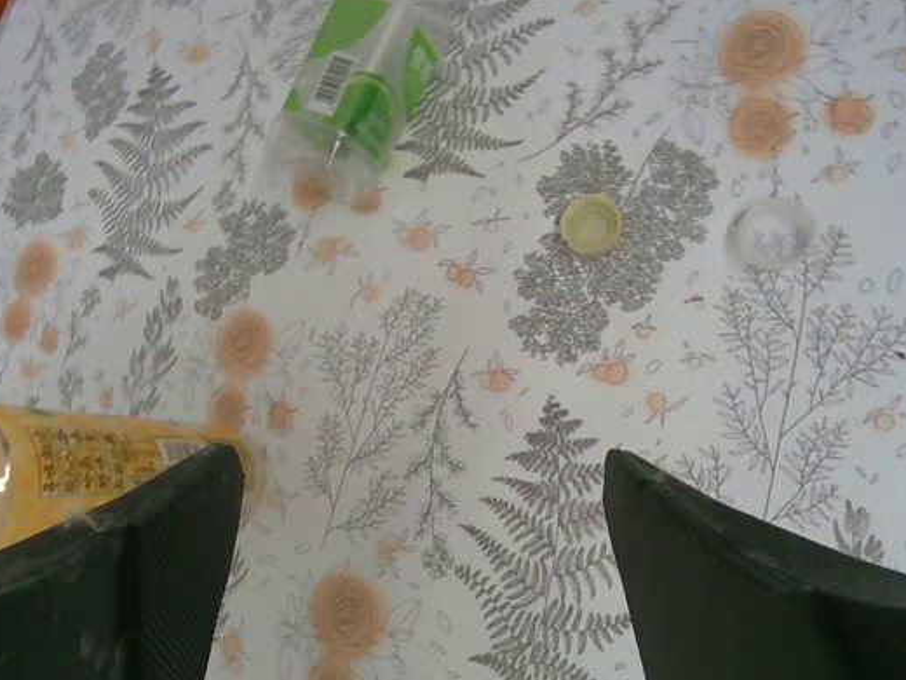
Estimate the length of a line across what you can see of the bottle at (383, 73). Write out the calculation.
True span ≈ 6.5 cm
Edges: (315, 41), (423, 93)
Apparent span = √((423 − 315)² + (93 − 41)²) = 120 px
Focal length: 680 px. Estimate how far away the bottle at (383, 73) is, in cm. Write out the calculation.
Distance from the camera = focal length × true span ÷ apparent span = 680 × 6.5 ÷ 120 = 36.8 cm
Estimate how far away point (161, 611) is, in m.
0.107
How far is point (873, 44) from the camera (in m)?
0.324
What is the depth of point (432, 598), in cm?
36.2
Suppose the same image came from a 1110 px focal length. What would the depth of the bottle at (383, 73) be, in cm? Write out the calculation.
Distance from the camera = focal length × true span ÷ apparent span = 1110 × 6.5 ÷ 120 = 60.1 cm
